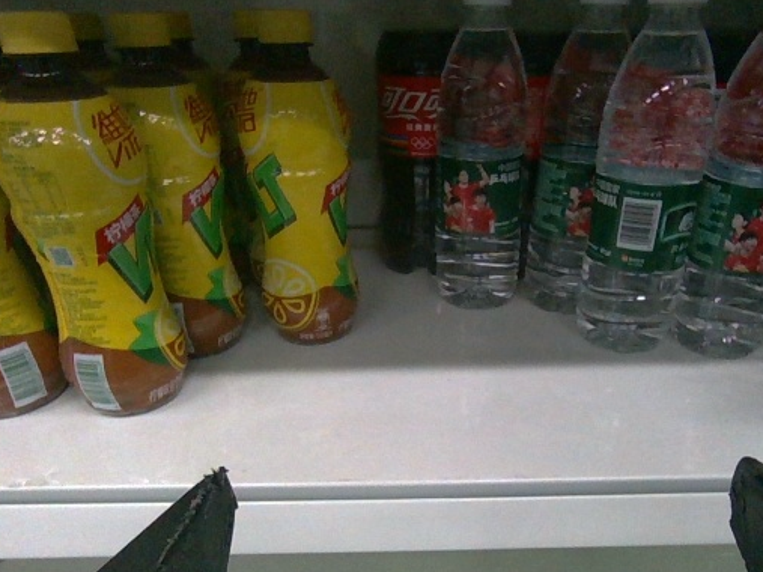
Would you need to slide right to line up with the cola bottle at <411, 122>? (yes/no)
no
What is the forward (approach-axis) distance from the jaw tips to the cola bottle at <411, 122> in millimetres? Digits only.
411
